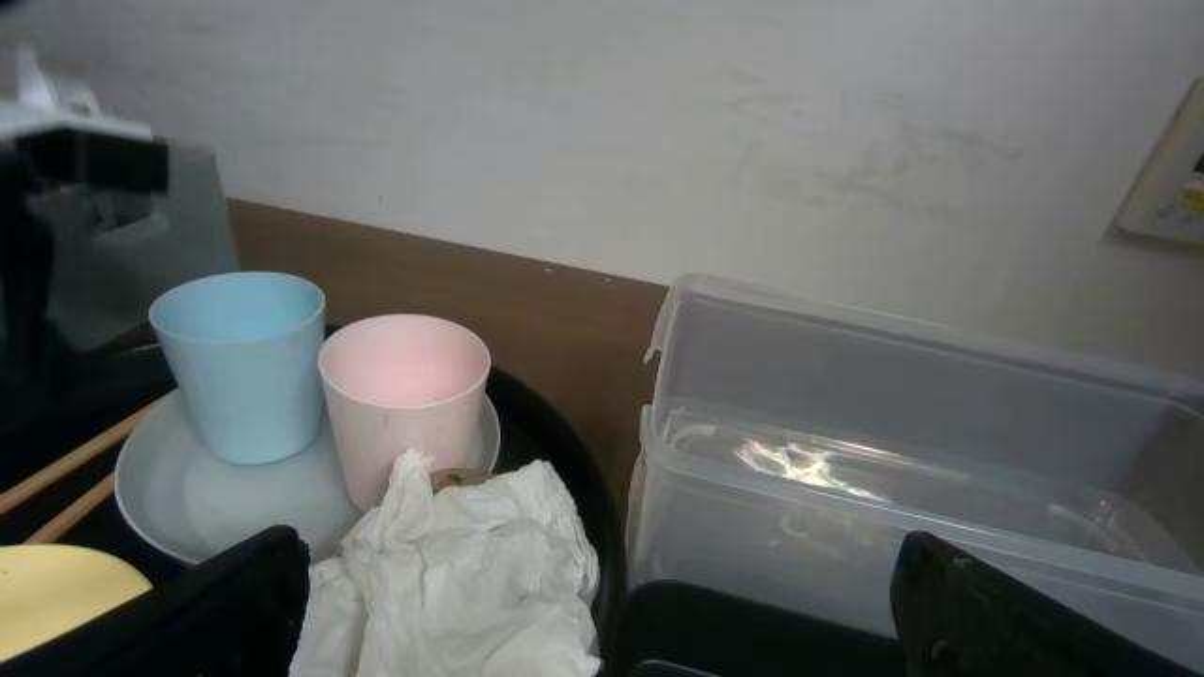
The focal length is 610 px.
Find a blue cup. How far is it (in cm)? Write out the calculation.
Location: (236, 320)
Opposite edges: (237, 273), (237, 463)
Span in pixels = 463 - 273 = 190 px
Physical span ≈ 10.4 cm
Distance from the camera = focal length · physical span / span in pixels = 610 · 10.4 / 190 = 33.4 cm
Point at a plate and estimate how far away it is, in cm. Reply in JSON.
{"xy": [198, 501], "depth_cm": 30.2}
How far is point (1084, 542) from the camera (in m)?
0.365
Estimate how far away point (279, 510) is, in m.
0.304
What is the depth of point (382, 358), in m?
0.308
